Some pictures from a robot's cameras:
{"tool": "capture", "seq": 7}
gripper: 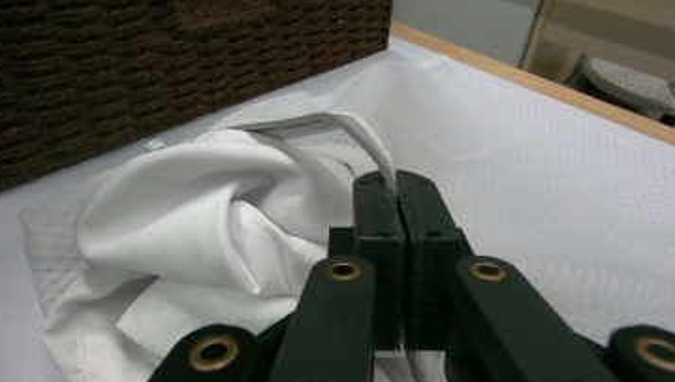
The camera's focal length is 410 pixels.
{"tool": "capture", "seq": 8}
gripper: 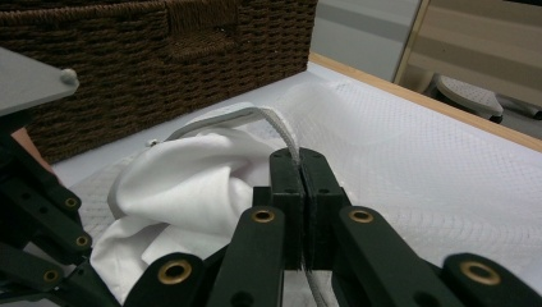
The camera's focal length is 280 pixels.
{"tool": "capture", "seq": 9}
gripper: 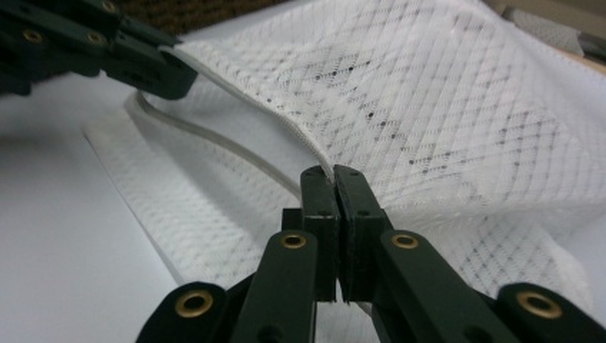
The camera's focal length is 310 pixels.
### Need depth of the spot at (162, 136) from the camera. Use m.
Estimated at 0.202 m.

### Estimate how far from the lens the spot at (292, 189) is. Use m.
Somewhere near 0.175 m.

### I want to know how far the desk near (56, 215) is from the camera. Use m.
The camera is 0.164 m from the desk near (56, 215).

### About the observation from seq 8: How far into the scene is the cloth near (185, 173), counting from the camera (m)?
About 0.128 m from the camera.

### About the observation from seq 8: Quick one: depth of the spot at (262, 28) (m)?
Estimated at 0.340 m.

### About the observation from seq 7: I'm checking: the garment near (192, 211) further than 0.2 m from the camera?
no

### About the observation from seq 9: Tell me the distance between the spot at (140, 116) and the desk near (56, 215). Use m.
It's about 0.079 m.

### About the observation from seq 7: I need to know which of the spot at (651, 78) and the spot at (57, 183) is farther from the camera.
That would be the spot at (651, 78).

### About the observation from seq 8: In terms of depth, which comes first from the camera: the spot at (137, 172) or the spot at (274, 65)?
The spot at (137, 172), I think.

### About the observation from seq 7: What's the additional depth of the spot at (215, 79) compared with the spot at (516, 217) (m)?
It's 0.067 m deeper.

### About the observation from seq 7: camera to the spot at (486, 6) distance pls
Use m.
Estimated at 1.362 m.

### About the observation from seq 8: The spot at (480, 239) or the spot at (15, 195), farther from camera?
The more distant is the spot at (480, 239).

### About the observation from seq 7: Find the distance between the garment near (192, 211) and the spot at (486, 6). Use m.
Best guess: 1.519 m.

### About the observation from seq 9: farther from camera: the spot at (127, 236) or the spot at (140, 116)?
Farther: the spot at (140, 116)

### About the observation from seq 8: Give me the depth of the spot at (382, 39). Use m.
1.347 m from the camera.

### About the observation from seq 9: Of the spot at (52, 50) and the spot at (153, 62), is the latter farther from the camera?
yes

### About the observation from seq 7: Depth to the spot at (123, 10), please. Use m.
Its depth is about 0.247 m.

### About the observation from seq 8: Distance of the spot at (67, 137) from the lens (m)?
Depth: 0.244 m.

